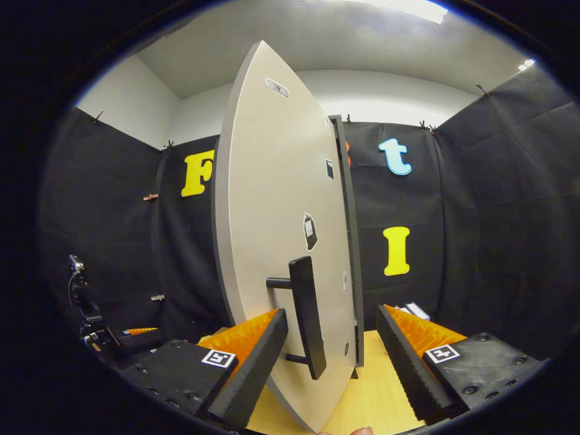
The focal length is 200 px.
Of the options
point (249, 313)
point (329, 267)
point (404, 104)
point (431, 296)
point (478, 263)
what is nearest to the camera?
point (249, 313)

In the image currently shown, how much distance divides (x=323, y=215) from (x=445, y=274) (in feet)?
3.178

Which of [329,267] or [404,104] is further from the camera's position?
[404,104]

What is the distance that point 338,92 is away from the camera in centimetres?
108.8

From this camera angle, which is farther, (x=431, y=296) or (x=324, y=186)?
(x=431, y=296)

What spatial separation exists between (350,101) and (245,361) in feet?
4.718

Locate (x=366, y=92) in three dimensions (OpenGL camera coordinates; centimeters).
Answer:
(49.0, 102.9, -104.6)

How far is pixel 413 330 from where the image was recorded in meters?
0.079

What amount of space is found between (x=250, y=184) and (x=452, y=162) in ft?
3.550

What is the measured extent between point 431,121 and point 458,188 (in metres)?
0.631

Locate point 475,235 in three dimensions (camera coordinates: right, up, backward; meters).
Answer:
(0.826, -0.089, -0.579)

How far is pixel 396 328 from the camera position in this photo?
0.085 meters

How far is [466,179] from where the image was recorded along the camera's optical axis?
626mm

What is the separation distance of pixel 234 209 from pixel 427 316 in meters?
0.593

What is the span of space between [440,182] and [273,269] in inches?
43.53

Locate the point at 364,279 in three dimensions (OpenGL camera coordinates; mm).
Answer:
(362, -354, -879)

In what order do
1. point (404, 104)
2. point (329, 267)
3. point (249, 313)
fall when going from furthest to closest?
point (404, 104)
point (329, 267)
point (249, 313)

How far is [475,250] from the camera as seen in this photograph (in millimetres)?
571

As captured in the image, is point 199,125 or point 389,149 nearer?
point 389,149

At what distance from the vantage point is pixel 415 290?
31.73 inches

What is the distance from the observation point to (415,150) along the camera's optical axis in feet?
2.876

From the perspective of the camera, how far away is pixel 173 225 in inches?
36.52

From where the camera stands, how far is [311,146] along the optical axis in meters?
0.272
